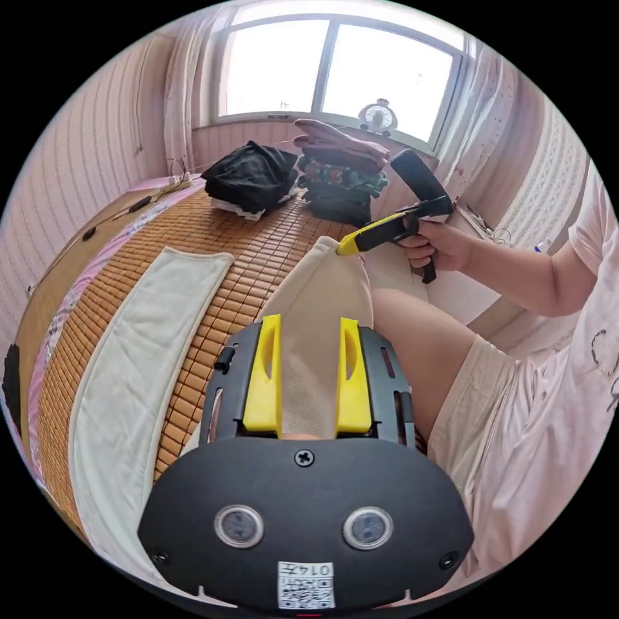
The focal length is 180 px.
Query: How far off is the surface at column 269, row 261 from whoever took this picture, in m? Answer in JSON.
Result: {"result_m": 0.464}
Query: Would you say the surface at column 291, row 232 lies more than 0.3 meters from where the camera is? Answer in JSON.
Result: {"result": true}
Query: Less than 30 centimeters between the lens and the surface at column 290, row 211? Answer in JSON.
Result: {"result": false}
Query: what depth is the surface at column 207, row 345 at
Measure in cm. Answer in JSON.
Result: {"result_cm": 31.5}
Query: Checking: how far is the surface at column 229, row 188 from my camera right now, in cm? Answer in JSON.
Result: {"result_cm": 46.3}
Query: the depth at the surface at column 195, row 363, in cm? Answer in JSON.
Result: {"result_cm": 29.2}
